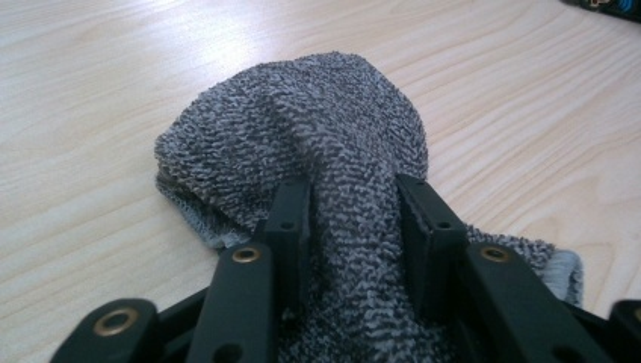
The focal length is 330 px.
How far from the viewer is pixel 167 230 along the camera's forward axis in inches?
4.97

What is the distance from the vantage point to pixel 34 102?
0.157 metres

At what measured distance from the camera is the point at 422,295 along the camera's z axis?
0.074m

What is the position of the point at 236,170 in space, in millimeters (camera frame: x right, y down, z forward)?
(-25, -4, 99)

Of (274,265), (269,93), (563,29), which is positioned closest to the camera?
(274,265)

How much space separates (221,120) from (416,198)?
0.063 meters

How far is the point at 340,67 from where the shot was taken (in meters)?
0.122

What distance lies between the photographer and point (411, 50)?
208 mm

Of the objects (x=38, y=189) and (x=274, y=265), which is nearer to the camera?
(x=274, y=265)

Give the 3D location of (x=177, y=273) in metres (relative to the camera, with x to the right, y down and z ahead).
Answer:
(-0.052, 0.033, 0.118)

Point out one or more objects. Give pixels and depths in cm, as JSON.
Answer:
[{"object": "grey knitted sock", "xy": [318, 129], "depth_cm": 9.0}]

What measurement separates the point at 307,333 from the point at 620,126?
214mm

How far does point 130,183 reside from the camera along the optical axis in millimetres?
137

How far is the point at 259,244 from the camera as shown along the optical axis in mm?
73

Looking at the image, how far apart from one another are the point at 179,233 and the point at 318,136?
2.77 inches

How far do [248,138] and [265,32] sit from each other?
0.442 ft

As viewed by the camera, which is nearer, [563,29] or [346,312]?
[346,312]

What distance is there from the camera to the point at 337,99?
10.2 centimetres
